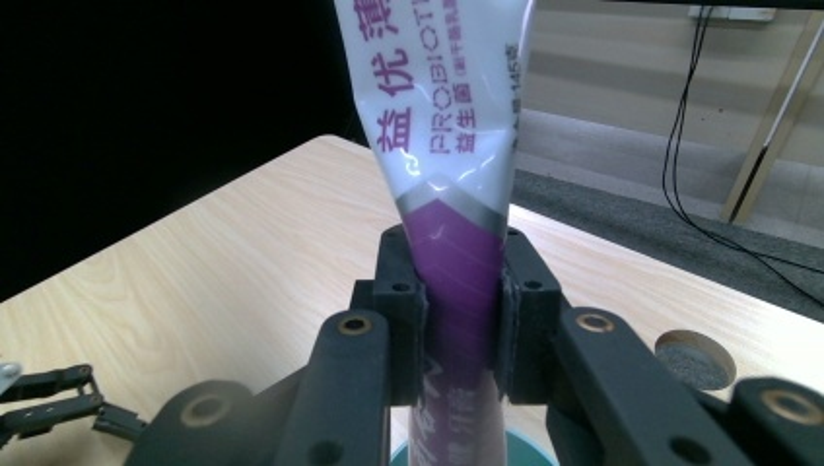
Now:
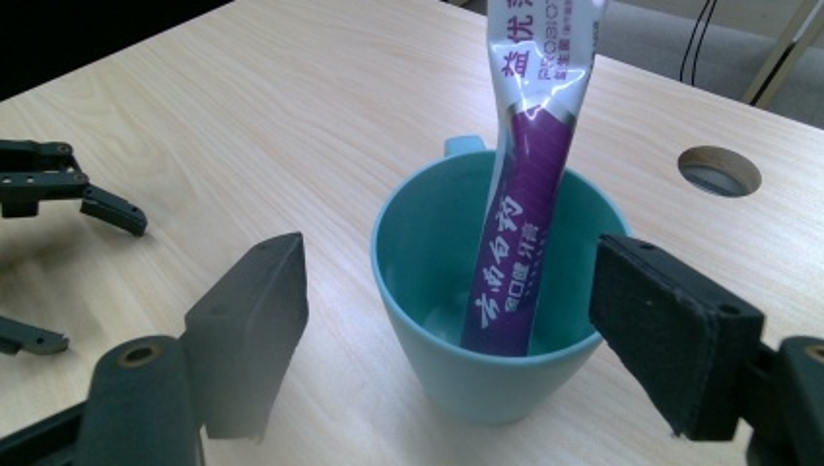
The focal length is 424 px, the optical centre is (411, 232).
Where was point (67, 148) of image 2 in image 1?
[87, 369]
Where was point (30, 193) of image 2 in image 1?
[48, 421]
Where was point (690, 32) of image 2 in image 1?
[666, 145]
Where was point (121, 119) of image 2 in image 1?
[137, 306]
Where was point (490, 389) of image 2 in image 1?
out of view
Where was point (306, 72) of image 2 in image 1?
[307, 252]
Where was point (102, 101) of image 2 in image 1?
[120, 286]
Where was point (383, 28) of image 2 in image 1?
[377, 202]
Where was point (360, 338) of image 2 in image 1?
out of view
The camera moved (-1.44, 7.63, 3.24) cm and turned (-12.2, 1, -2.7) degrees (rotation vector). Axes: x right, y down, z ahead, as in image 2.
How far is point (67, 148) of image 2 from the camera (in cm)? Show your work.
In image 1: (87, 369)
Lens distortion: small
With the camera's turn undone = (87, 369) rotated by (12.2, -1, 2.7) degrees = (85, 261)
Parallax in y = 261 - 148 = 113 px
Pixels from centre = 261 - 232 = 29 px
Depth = (focal length * move down - pixels from centre * move ahead) / parallax = (424 * 7.63 - 29 * 3.24) / 113 = (3235.12 - 93.96) / 113 = 3141.16 / 113 = 27.8 cm
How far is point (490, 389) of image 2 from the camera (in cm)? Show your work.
In image 1: out of view, so can't triangulate
Depth by eye: about 13.8 cm
